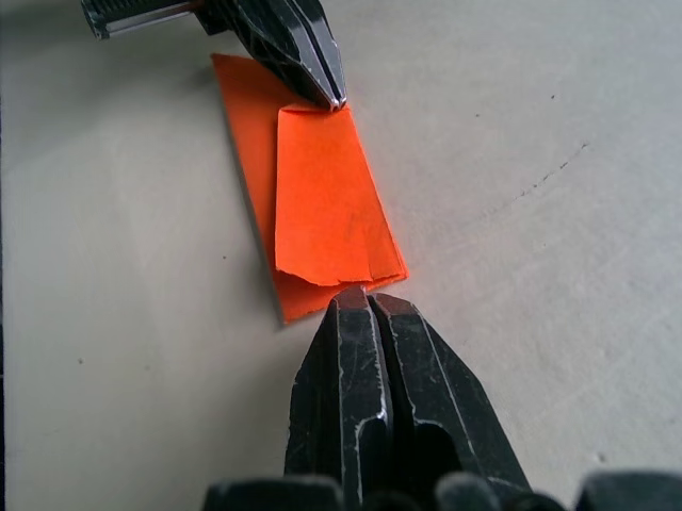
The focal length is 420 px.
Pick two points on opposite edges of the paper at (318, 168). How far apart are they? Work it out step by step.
True span ≈ 4.2 cm
Edge pixels: (247, 189), (363, 155)
Span in the image = sqrt((363 - 247)^2 + (189 - 155)^2) = 121 px
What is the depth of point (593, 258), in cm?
10.8
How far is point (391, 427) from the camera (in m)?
0.060
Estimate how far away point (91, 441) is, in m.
0.111
